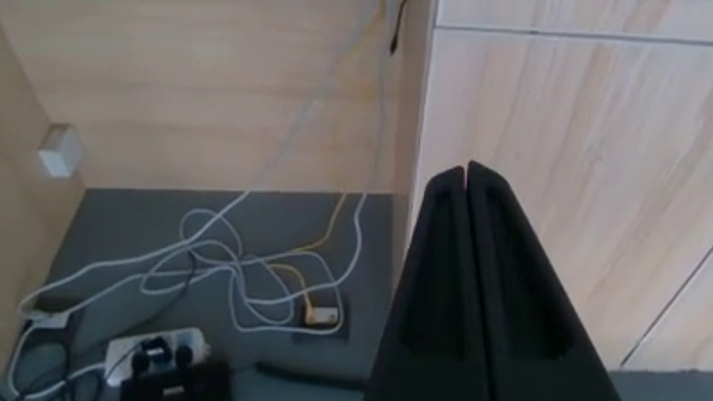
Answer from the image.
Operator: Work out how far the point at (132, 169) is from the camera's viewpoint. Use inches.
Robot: From the viewpoint of this photo, the point at (132, 169) is 56.9 inches away.
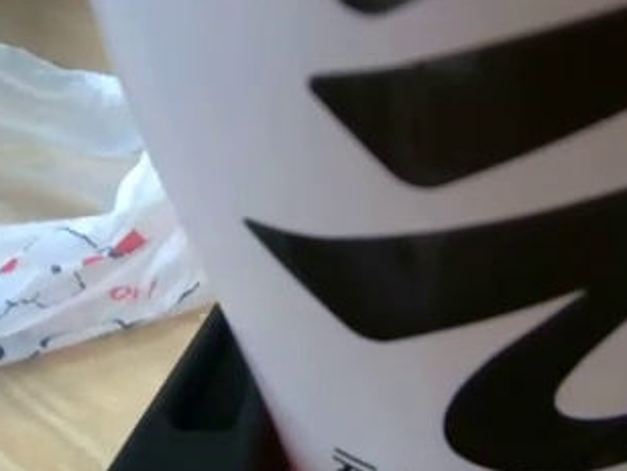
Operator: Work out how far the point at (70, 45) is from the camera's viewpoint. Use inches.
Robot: From the viewpoint of this photo, the point at (70, 45) is 34.8 inches away.
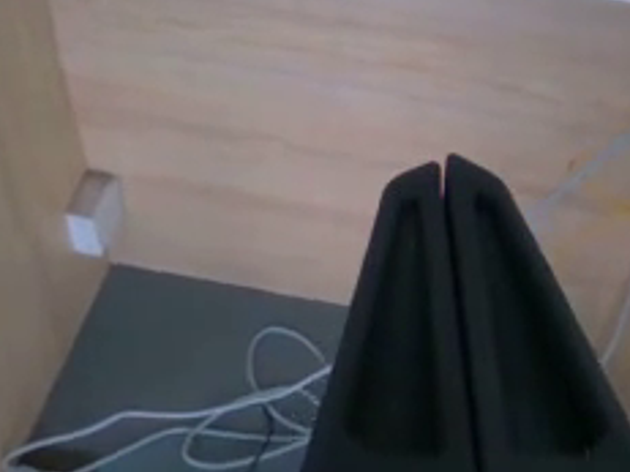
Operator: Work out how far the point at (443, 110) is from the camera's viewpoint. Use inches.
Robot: From the viewpoint of this photo, the point at (443, 110) is 40.1 inches away.
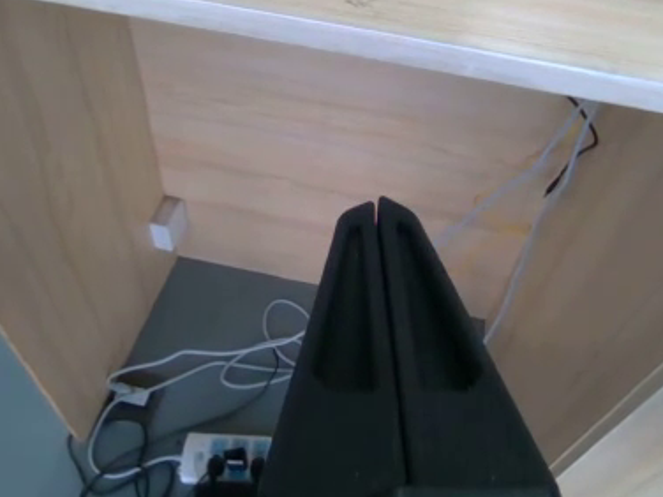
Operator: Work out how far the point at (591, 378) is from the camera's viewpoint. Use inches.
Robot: From the viewpoint of this photo, the point at (591, 378) is 28.1 inches away.
